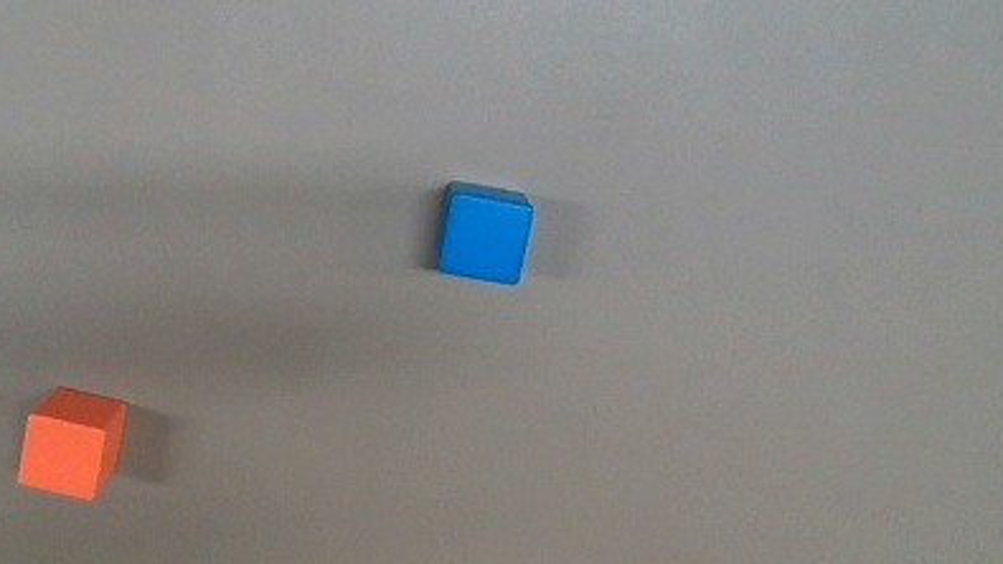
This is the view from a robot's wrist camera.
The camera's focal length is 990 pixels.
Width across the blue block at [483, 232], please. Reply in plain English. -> About 5.3 centimeters, judging by the image.
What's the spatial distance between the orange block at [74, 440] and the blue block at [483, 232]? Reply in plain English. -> Looks like 28.7 centimeters.
